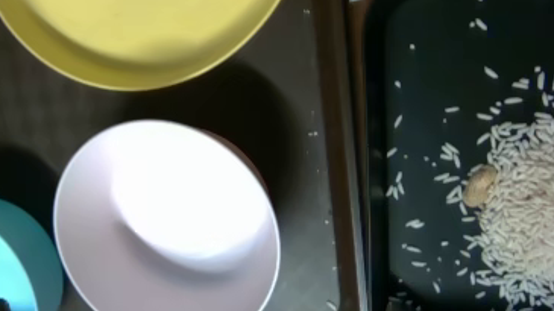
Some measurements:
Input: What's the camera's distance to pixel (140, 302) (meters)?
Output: Approximately 0.269 m
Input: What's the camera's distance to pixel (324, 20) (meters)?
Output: Approximately 0.246 m
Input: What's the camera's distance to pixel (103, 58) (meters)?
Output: Approximately 0.263 m
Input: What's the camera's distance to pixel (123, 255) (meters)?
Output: Approximately 0.281 m
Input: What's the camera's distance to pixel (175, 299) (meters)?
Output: Approximately 0.279 m
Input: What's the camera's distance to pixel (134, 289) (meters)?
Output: Approximately 0.273 m
